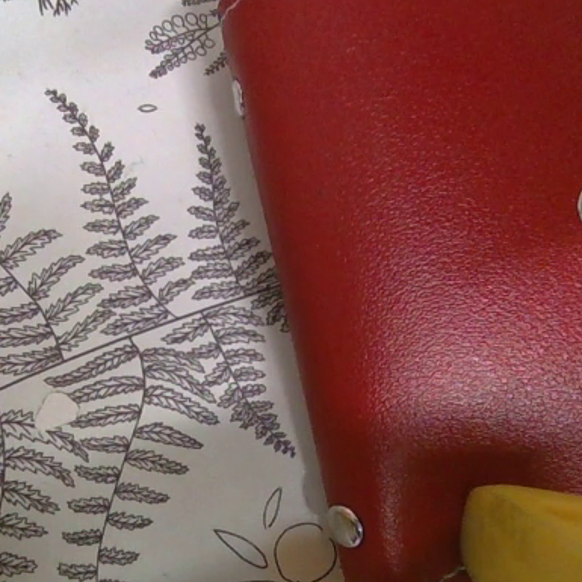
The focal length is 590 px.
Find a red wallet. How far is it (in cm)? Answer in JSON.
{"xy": [460, 97], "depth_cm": 9.2}
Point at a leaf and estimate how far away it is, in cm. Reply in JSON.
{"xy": [238, 543], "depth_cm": 9.9}
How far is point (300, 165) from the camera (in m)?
0.091
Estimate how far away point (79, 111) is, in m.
0.109
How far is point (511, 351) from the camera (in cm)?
9.0
